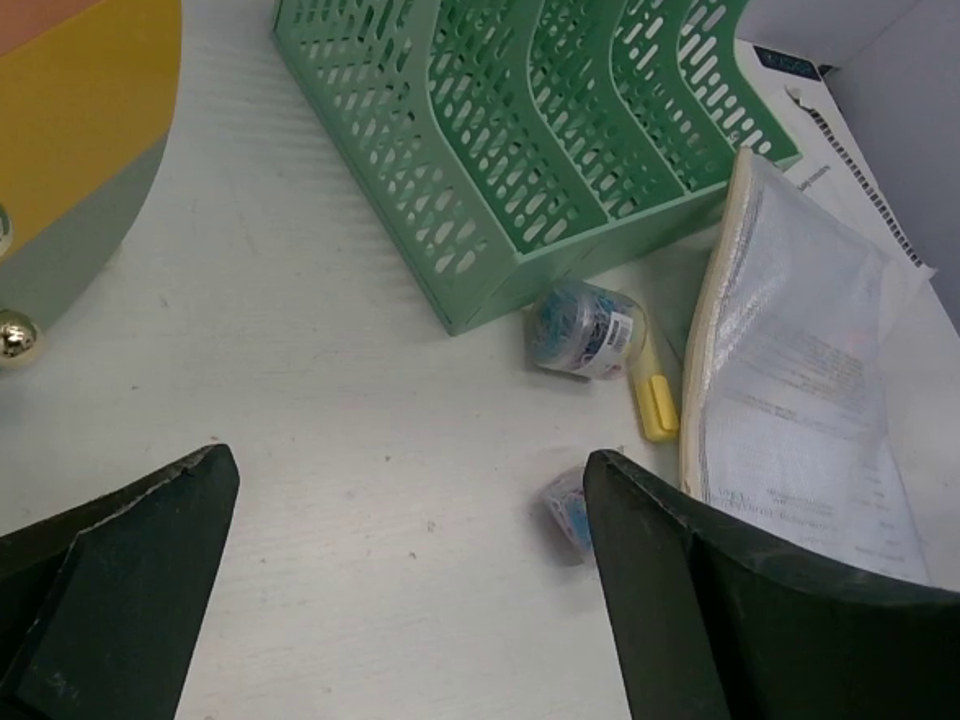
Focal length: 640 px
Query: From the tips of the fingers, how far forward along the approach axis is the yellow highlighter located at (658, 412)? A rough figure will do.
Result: Roughly 0.19 m
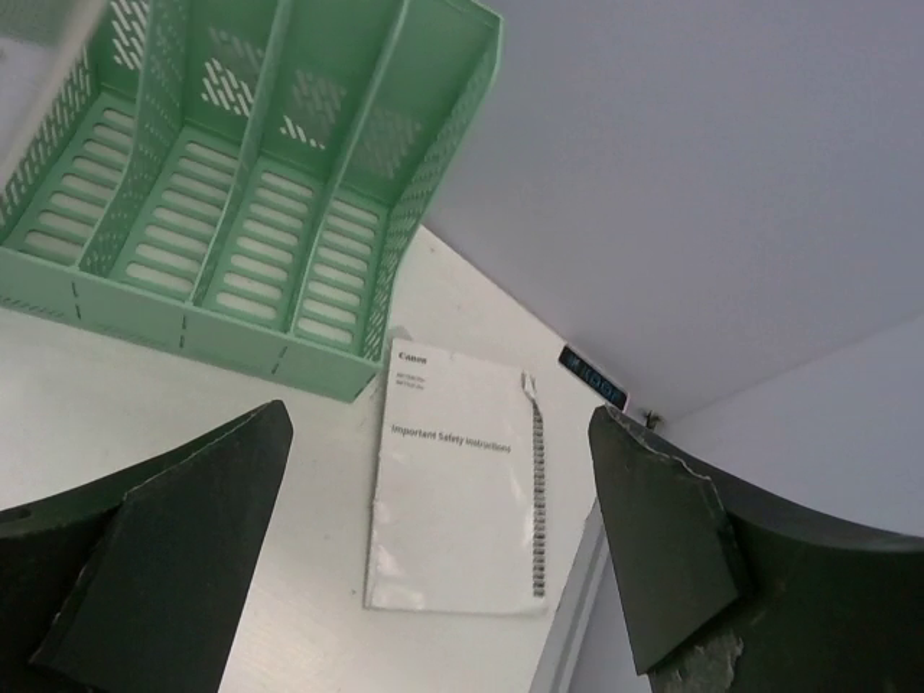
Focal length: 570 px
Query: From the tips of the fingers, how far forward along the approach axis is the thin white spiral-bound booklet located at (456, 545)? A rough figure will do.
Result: Roughly 0.12 m
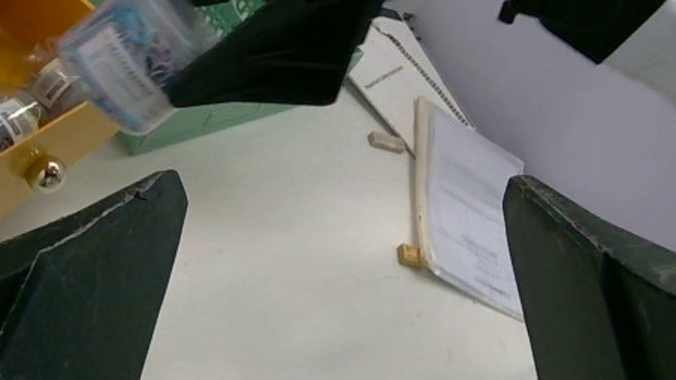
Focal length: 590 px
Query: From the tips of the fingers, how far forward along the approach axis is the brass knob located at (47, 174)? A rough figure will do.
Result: Roughly 0.11 m
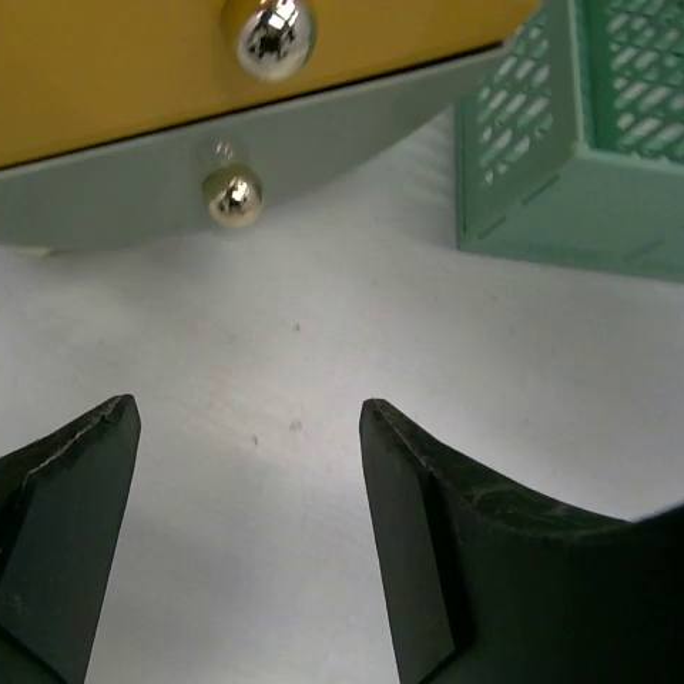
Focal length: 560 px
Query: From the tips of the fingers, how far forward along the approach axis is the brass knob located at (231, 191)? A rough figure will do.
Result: Roughly 0.07 m
